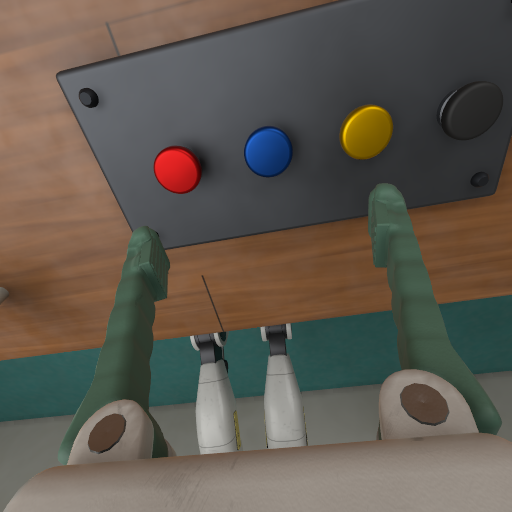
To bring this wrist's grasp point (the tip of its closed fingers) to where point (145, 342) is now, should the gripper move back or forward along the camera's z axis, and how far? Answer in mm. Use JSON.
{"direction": "back", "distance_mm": 59}

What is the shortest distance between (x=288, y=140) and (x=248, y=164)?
0.139 feet

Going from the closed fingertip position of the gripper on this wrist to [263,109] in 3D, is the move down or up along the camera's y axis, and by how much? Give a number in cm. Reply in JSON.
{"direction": "up", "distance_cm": 12.2}

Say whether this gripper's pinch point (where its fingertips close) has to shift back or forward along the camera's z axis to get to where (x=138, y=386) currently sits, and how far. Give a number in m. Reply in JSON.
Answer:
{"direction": "back", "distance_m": 0.079}

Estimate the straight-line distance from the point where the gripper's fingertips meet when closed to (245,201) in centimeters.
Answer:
15.3

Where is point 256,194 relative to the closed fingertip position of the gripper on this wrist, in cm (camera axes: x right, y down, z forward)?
(-0.3, -5.1, 14.0)

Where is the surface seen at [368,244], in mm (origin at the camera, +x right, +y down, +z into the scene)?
(145, -15, 368)

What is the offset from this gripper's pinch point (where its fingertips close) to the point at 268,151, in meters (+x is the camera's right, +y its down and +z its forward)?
(0.008, -0.080, 0.088)

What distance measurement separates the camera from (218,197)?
319 millimetres

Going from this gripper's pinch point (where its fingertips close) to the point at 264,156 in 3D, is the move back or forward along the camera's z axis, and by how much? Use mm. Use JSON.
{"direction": "forward", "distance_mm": 90}

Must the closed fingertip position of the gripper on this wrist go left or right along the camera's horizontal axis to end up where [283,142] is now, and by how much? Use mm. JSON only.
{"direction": "right", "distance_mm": 21}

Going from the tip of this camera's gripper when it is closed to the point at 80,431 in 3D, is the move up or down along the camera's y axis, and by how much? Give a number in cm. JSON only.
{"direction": "down", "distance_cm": 6.2}

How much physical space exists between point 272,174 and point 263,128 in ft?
0.137

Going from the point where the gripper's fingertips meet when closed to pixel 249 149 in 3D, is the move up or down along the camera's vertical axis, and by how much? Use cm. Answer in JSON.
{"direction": "up", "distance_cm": 8.1}

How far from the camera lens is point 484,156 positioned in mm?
291

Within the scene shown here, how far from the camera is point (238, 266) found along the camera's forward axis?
39.0 cm

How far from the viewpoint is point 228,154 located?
0.960 feet

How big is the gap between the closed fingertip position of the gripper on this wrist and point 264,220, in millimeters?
160

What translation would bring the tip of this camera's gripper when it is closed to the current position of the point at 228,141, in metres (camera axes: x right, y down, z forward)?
(-0.031, -0.098, 0.110)

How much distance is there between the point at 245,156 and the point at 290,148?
0.042 meters
